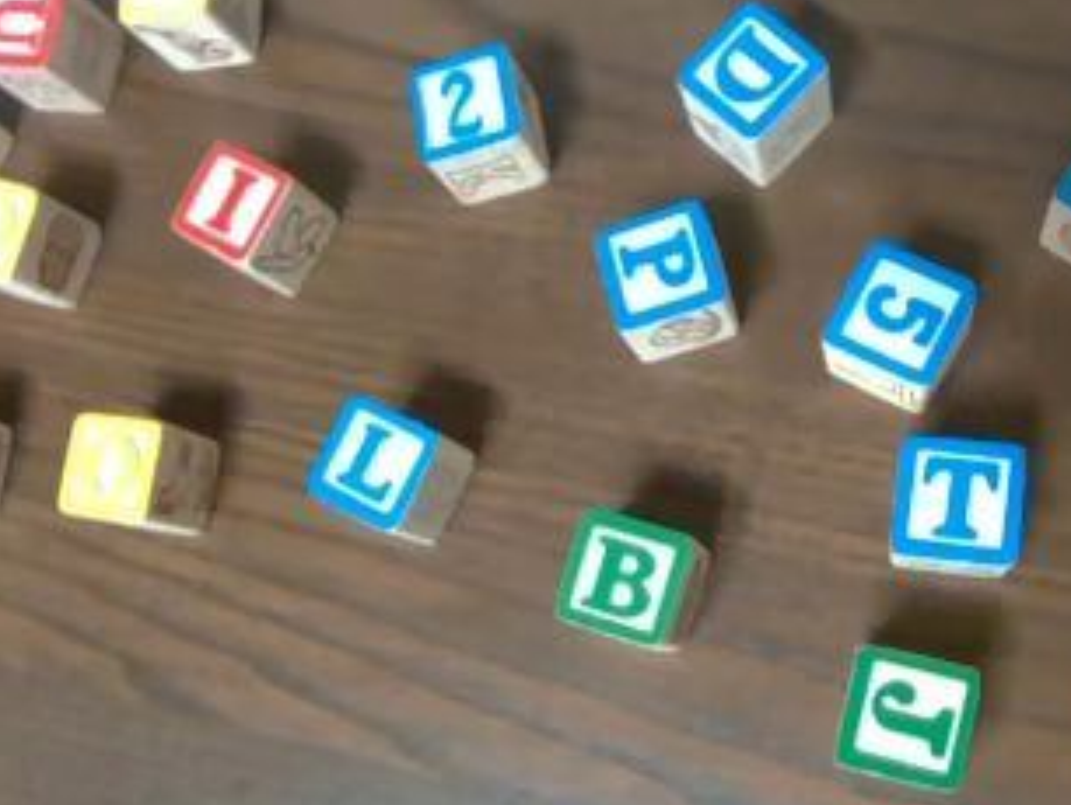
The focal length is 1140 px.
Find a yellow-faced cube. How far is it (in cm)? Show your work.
Position in the image: (141, 463)
Edges: (131, 522), (148, 422)
Apparent span = sqrt((148 - 131)^2 + (522 - 422)^2) = 101 px
True span ≈ 2.9 cm
Distance from the camera = focal length * true span / apparent span = 1140 * 2.9 / 101 = 32.7 cm
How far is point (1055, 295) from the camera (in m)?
0.308
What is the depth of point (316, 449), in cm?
34.5
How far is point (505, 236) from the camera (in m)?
0.342
